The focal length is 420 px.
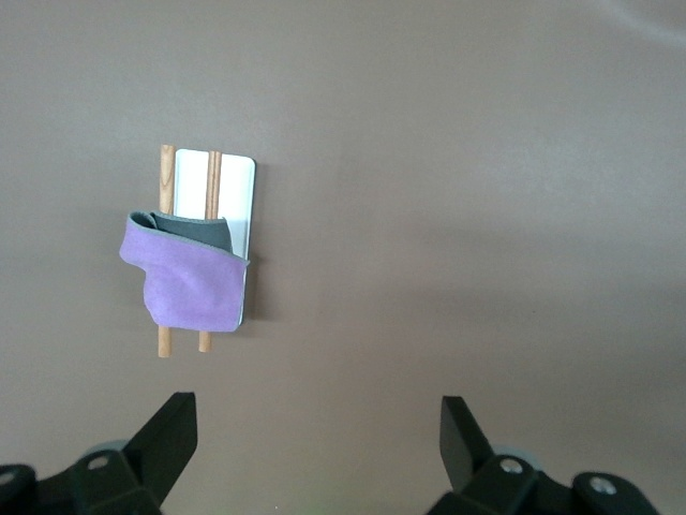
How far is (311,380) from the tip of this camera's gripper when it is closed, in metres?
0.477

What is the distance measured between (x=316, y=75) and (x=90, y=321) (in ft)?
1.554

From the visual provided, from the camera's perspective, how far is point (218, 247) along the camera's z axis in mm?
487

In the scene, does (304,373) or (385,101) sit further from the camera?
(304,373)

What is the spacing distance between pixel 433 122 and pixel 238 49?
0.273 m

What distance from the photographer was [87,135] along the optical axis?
55.2 cm

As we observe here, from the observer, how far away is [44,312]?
59.7 centimetres

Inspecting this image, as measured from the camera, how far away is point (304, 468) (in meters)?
0.653

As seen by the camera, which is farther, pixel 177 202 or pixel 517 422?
pixel 517 422

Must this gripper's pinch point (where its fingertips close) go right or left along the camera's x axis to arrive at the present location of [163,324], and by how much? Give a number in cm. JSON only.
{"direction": "left", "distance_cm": 19.6}

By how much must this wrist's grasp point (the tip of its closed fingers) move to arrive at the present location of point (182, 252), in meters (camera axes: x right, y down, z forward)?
(-0.166, -0.072, 0.283)

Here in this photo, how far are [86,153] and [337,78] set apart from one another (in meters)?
0.353

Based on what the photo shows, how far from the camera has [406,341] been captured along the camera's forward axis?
61.7 centimetres

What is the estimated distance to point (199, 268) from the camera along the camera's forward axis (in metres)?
0.465

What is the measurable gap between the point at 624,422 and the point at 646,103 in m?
0.477

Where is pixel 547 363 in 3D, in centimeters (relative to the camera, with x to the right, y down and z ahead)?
(30.6, 15.4, 62.8)

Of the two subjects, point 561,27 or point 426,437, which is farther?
point 426,437

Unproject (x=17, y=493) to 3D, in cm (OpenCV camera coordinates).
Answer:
(-7.4, 5.2, 9.3)

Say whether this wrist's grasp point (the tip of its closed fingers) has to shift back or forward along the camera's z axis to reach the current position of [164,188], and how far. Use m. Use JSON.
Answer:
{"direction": "forward", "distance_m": 0.276}

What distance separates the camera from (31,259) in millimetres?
582

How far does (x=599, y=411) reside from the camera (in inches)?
25.41

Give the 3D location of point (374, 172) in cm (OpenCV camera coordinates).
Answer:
(3.9, -12.3, 56.9)

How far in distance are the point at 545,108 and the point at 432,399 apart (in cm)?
44.6

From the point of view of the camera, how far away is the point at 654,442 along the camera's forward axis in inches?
25.88

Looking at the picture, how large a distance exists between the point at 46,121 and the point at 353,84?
41.0 cm
